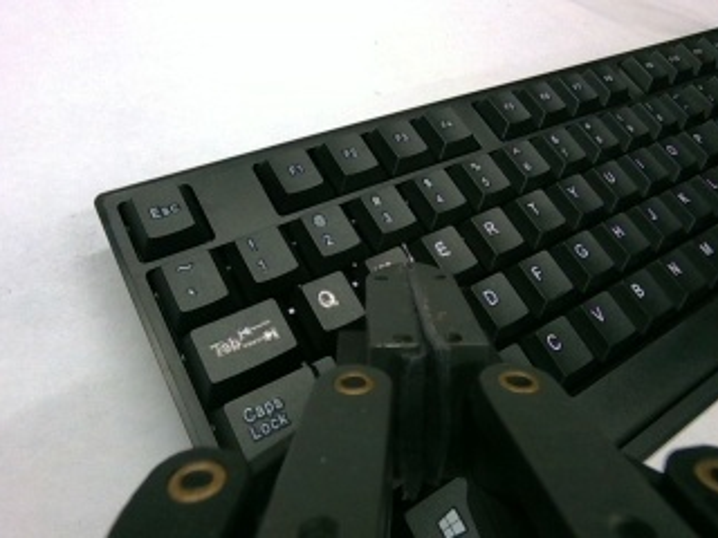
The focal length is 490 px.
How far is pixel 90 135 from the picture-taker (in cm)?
16.1

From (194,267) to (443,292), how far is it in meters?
0.064

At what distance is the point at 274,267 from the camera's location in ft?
0.411

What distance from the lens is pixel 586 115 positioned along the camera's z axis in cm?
18.9

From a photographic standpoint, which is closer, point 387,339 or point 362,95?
point 387,339

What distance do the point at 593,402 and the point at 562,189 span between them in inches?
2.77

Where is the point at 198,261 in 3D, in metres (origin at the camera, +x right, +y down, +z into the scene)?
(-0.040, -0.002, 0.122)

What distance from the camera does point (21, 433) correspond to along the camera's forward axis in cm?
11.4

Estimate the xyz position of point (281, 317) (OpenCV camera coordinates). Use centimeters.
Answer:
(-1.9, 1.2, 11.9)

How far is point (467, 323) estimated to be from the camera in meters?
0.082

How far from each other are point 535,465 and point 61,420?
0.112m

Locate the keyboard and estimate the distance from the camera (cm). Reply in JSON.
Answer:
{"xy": [618, 225], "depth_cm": 15.8}

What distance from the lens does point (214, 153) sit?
0.168 m

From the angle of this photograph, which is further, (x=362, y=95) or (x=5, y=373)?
(x=362, y=95)

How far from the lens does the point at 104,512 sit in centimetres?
11.0

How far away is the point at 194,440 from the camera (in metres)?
0.107

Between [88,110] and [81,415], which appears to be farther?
[88,110]

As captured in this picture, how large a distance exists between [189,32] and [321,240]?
0.404 feet
